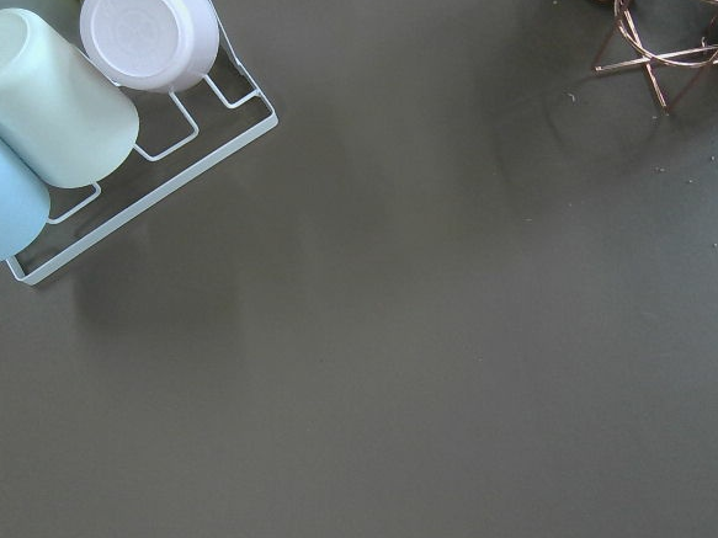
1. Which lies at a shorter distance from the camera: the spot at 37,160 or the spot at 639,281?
spot at 37,160
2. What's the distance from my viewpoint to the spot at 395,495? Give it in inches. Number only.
14.7
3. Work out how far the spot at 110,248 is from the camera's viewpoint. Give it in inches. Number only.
16.9
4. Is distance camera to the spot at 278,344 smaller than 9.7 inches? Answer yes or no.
No
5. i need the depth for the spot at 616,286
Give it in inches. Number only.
15.7
